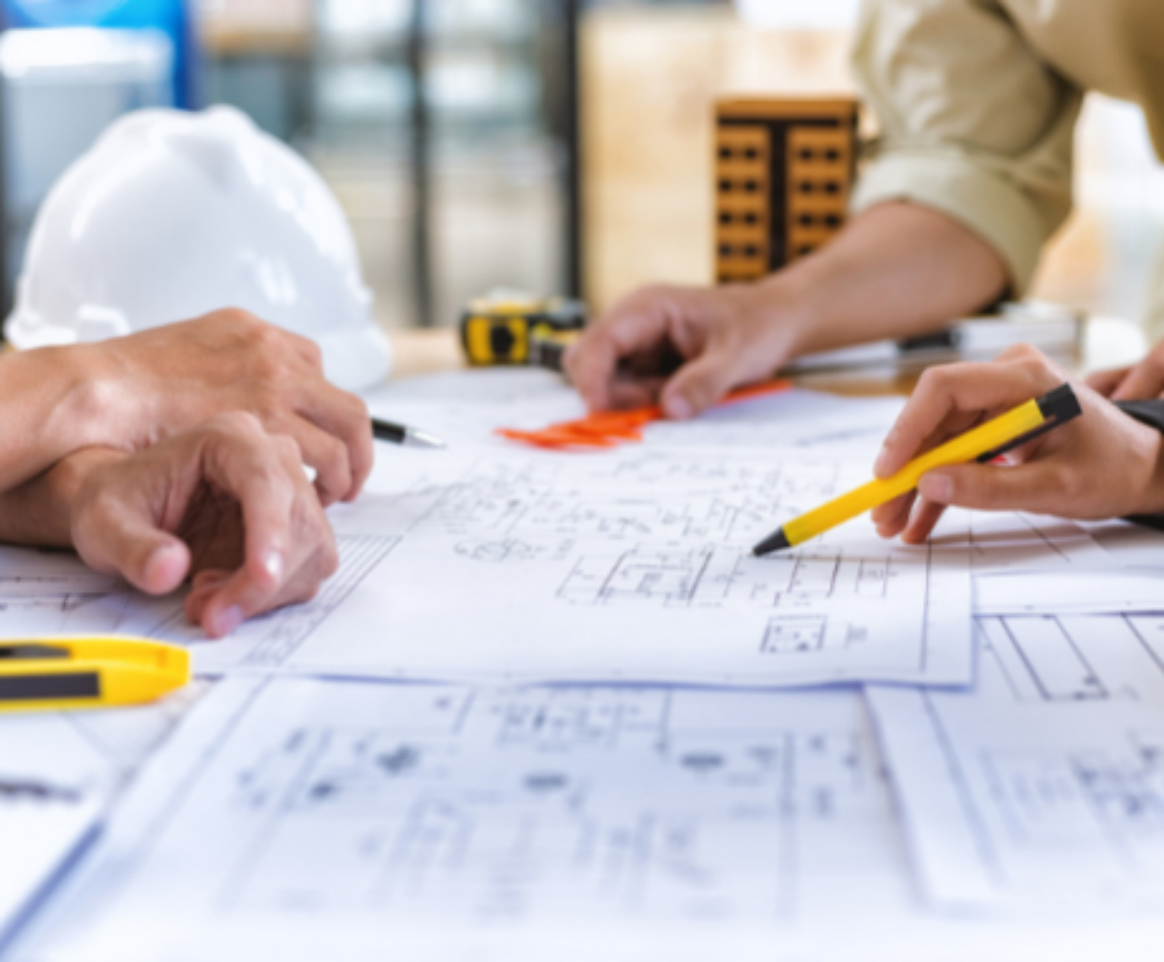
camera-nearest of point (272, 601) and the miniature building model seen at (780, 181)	point (272, 601)
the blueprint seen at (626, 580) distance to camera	0.842 m
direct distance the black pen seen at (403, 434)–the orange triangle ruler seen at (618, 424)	0.157 m
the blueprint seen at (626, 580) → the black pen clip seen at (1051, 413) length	0.200 m
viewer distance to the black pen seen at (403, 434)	1.049 m
